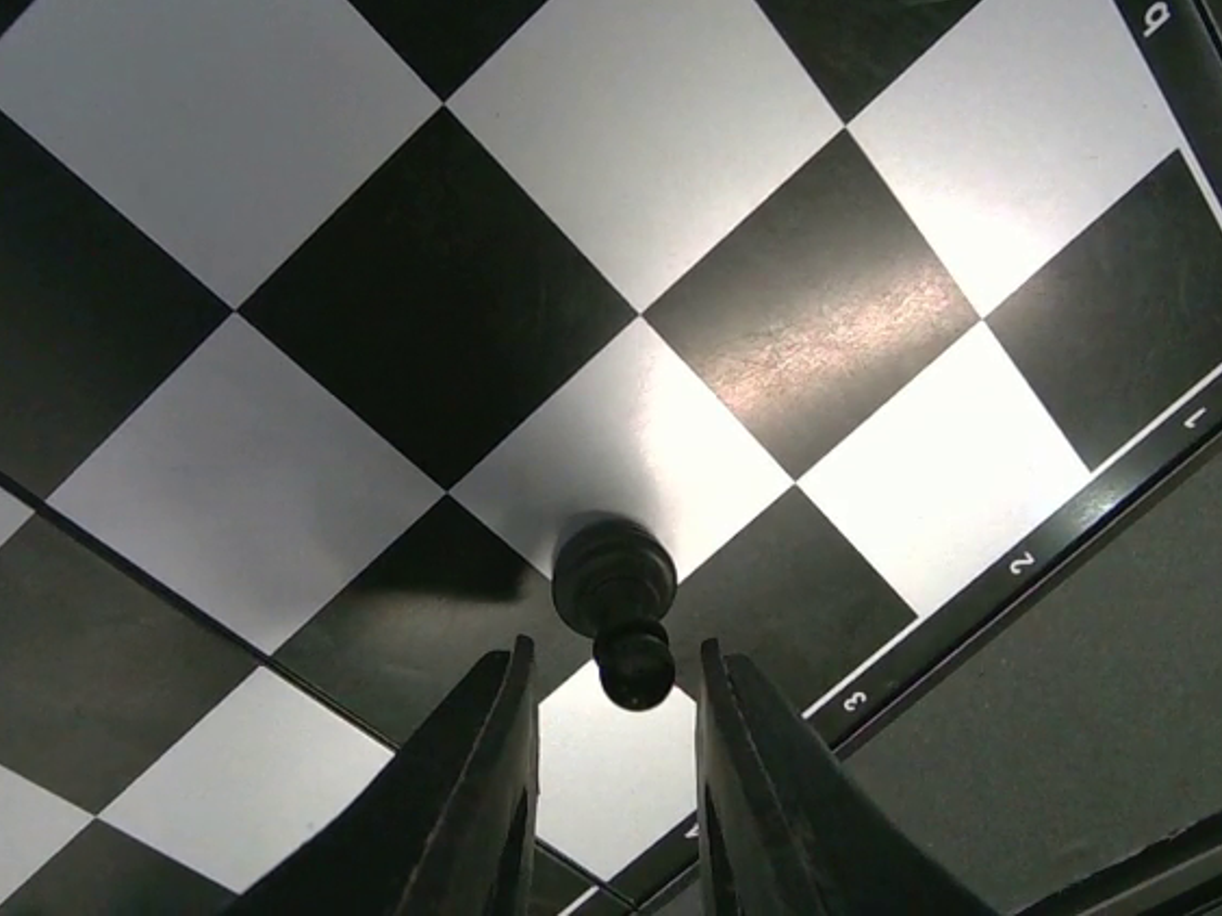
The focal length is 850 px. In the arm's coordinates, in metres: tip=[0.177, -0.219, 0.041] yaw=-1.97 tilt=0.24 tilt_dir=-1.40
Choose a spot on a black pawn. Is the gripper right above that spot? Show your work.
Black pawn: at (615, 578)
Where the gripper would land: (620, 695)
Gap right in the image ≈ 0.002 m
Gap up in the image ≈ 0.008 m
Image right, in the arm's axes = (cos(yaw), sin(yaw)) = (cos(-1.97), sin(-1.97)) = (-0.389, -0.921)
Image up, in the arm's axes = (-sin(yaw), cos(yaw)) = (0.921, -0.389)
Move = gap right * image right + gap up * image up = 0.002 * (-0.389, -0.921) + 0.008 * (0.921, -0.389) = (0.007, -0.005) m
New position = tip + move = (0.177, -0.219) + (0.007, -0.005) = (0.184, -0.224) m
Distance to move = sqrt(0.007^2 + (-0.005)^2) = 0.009 m
Lined up (within 0.02 m)? 0.009 < 0.02, so yes
